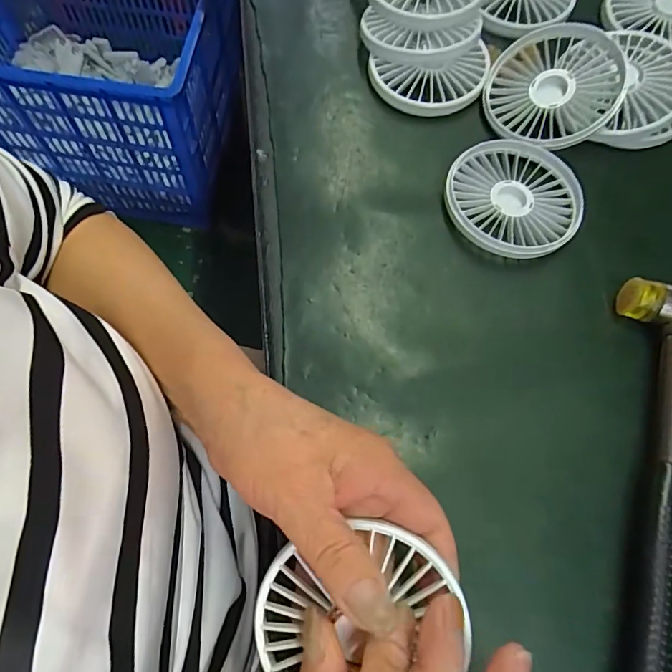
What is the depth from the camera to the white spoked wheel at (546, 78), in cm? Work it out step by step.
Edges: (483, 87), (626, 87)
Actual span across the line of sight: about 10.3 cm
Span in pixels = 626 - 483 = 143 px
Focal length: about 480 px
Distance = focal length * actual span / span in pixels = 480 * 10.3 / 143 = 34.6 cm
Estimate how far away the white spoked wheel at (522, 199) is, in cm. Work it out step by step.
Edges: (443, 199), (583, 199)
Actual span across the line of sight: about 9.4 cm
Span in pixels = 583 - 443 = 140 px
Distance = focal length * actual span / span in pixels = 480 * 9.4 / 140 = 32.2 cm
